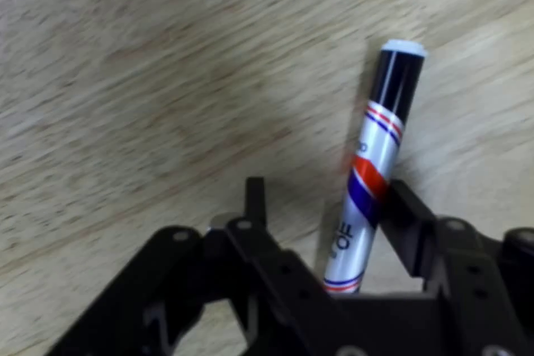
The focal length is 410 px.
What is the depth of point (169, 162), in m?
0.167
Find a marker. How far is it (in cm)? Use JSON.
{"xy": [374, 148], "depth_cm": 15.6}
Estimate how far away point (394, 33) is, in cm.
15.8
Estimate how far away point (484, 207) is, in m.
0.174
